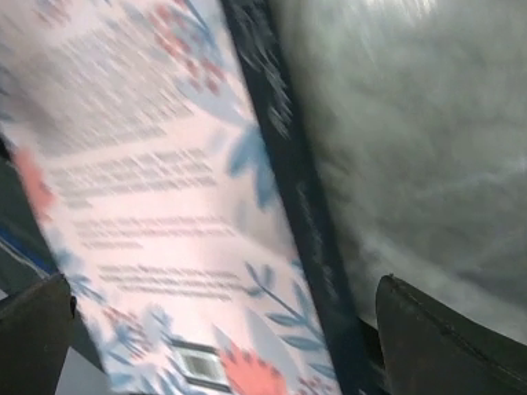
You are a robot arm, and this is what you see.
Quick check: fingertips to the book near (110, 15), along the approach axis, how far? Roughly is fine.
About 0.07m, forward only.

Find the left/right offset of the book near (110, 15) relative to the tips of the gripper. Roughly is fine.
Should be 0.03m left.

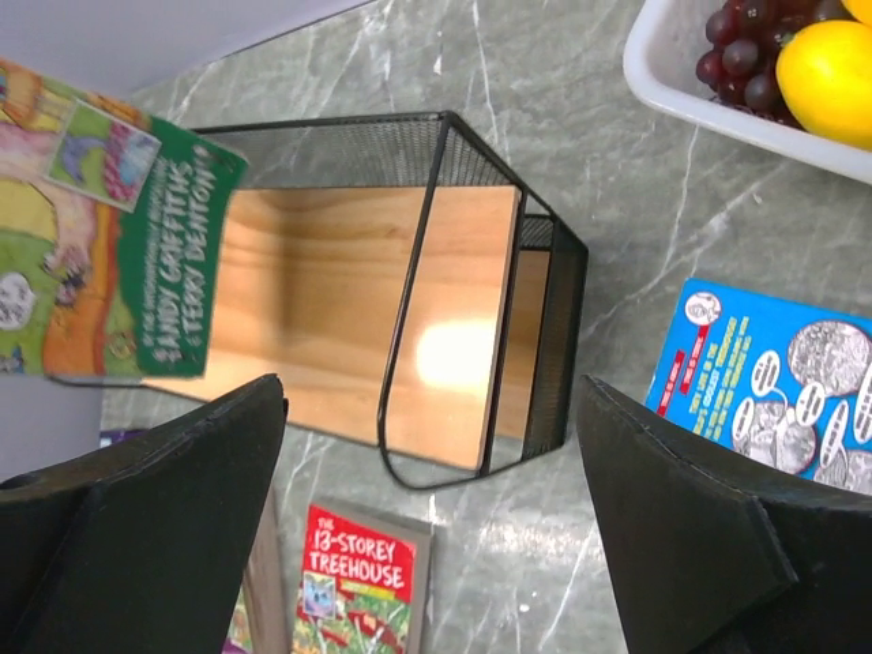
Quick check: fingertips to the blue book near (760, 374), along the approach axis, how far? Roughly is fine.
About 0.12m, forward only.

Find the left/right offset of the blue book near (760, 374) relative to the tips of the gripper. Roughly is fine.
Should be 0.21m right.

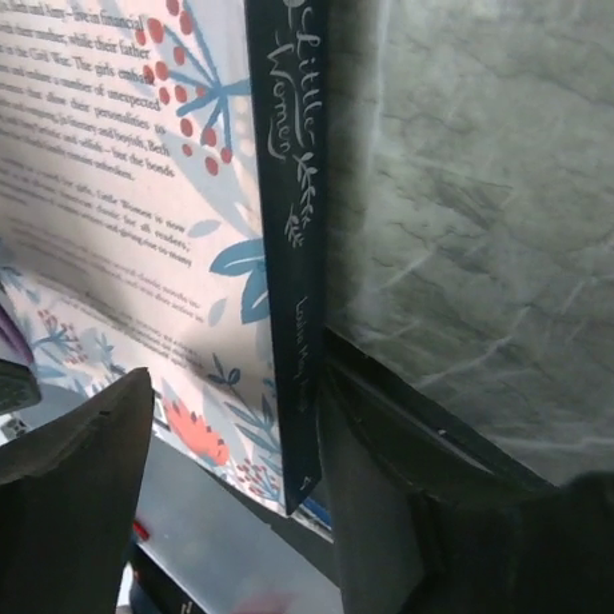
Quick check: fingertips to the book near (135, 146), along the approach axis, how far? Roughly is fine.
About 0.02m, forward only.

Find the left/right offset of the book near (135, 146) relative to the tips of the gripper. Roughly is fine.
Should be 0.02m left.

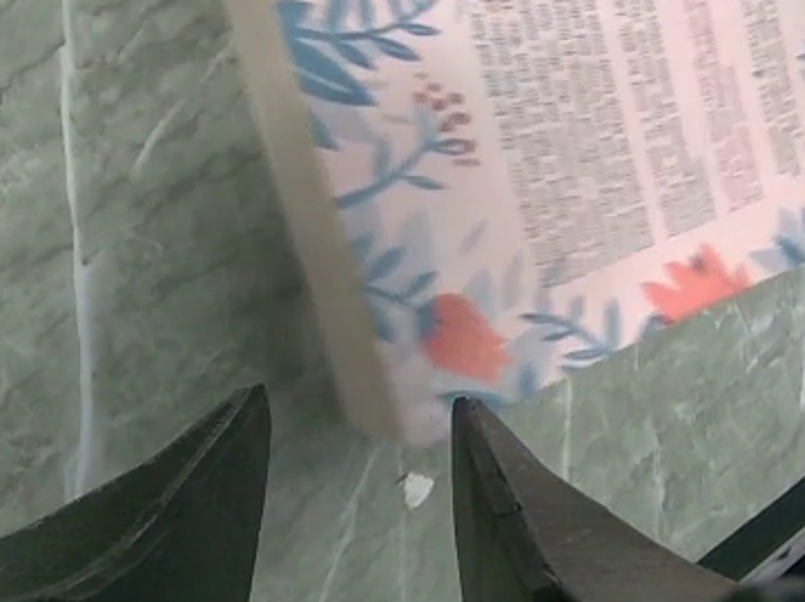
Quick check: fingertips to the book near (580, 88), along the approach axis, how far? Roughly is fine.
About 0.09m, forward only.

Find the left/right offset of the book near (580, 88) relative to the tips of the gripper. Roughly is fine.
Should be 0.05m right.

